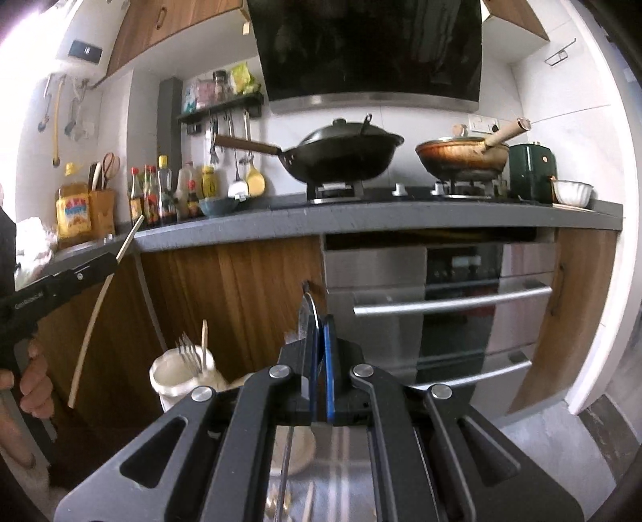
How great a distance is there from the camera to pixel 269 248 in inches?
18.84

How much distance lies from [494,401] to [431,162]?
30.47 inches

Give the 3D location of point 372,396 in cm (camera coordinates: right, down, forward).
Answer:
(1.7, 4.1, 6.7)

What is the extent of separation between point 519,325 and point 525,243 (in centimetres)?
21.7

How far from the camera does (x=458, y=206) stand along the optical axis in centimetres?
39.1

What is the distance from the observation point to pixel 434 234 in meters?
0.488

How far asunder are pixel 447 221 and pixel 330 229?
0.215 metres

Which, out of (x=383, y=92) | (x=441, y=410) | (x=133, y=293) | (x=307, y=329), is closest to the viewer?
(x=441, y=410)

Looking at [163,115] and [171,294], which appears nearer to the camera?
[171,294]

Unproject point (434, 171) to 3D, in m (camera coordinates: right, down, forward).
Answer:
(0.368, -0.290, 0.681)

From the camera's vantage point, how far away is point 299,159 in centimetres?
60.7

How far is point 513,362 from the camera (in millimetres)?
478

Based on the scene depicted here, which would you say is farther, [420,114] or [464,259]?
[420,114]

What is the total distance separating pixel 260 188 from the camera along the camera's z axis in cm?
97.9

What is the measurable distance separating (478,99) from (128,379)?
155.5 cm

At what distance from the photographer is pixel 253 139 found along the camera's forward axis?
0.955m

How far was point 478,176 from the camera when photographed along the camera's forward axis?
22.91 inches

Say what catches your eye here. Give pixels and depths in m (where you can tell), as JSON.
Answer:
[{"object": "black lidded wok", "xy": [341, 155], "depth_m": 0.582}, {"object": "grey counter", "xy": [361, 219], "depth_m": 0.417}, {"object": "metal spoon", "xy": [315, 309]}, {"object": "blue bowl", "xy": [219, 207], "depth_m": 0.739}, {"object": "white ceramic holder", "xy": [177, 382]}, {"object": "brown pan", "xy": [462, 157], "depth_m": 0.547}]
